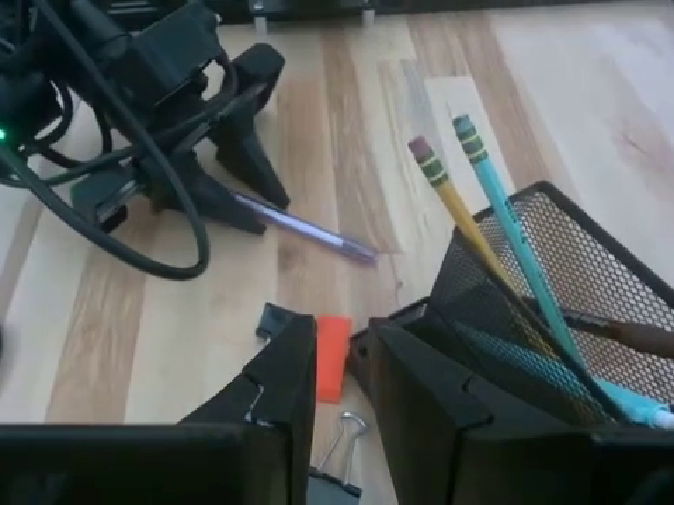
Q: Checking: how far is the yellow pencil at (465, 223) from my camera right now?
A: Depth: 7.7 in.
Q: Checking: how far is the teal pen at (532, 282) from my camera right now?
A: Depth: 7.9 in.
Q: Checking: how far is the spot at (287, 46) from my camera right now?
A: Depth: 17.3 in.
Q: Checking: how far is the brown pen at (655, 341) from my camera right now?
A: Depth: 7.5 in.
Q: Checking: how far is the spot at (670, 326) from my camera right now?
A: Depth: 7.5 in.
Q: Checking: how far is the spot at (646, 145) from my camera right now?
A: Depth: 14.7 in.
